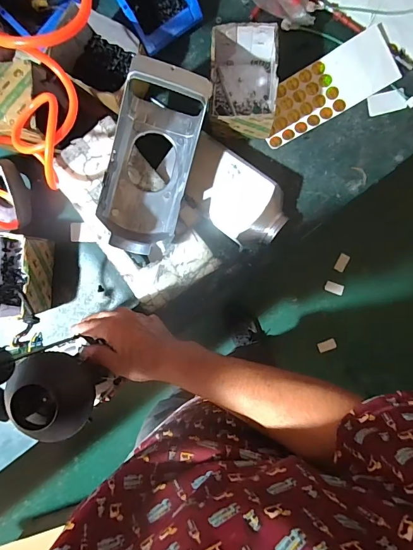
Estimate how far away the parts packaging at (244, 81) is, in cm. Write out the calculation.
Edge pixels: (246, 23), (246, 137)
True span ≈ 18.7 cm
Span in pixels = 137 − 23 = 114 px
Focal length ≈ 350 px
Depth = focal length × true span ÷ span in pixels = 350 × 18.7 ÷ 114 = 57.4 cm
